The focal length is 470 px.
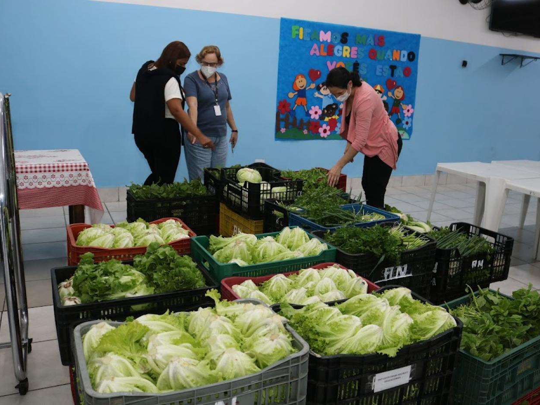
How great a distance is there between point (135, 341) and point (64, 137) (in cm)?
502

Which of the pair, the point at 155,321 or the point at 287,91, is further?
the point at 287,91

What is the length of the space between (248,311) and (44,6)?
17.2ft

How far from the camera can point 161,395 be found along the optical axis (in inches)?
48.0

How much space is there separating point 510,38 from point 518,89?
100 centimetres

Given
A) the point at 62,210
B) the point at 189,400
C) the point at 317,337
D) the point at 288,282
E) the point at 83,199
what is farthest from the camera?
the point at 62,210

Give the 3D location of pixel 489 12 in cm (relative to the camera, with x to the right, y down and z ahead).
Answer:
(387, -335, 823)

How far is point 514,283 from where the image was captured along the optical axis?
4.19 m

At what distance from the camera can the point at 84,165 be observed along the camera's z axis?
3946 millimetres

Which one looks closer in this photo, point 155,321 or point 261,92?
point 155,321

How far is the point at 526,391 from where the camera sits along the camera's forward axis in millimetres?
1978

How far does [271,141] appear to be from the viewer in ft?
23.3

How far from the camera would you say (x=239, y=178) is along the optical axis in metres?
3.79

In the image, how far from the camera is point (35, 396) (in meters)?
2.48

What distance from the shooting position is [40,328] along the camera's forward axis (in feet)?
10.3

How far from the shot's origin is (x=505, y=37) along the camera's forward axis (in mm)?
8501

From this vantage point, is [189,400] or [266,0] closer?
[189,400]

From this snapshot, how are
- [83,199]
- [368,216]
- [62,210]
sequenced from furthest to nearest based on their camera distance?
[62,210] > [83,199] > [368,216]

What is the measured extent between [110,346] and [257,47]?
19.1ft

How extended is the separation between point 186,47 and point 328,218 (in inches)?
92.2

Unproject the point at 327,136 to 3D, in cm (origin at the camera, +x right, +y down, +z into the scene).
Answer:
(92, -105, 745)

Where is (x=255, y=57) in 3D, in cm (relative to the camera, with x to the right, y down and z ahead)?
(-20, -203, 664)

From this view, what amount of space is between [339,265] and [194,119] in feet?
9.81
